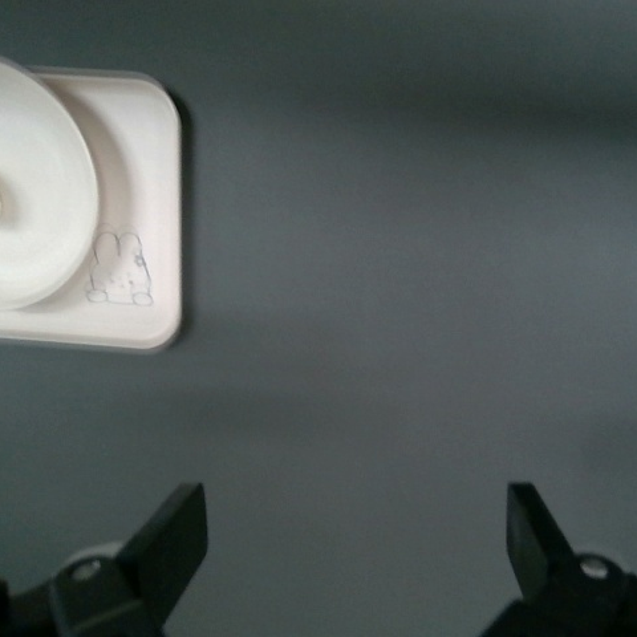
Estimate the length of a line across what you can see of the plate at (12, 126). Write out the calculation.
Actual size ≈ 19.6 cm
Edge pixels: (25, 70), (25, 305)
Apparent size = 305 - 70 = 235 px
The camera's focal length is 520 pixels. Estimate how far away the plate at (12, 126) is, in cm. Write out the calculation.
Depth = focal length × actual size / apparent size = 520 × 19.6 / 235 = 43.4 cm
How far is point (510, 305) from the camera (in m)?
0.435
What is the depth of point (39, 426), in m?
0.477
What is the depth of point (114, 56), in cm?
41.3
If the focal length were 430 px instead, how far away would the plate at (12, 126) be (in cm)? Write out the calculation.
Depth = focal length × actual size / apparent size = 430 × 19.6 / 235 = 35.9 cm
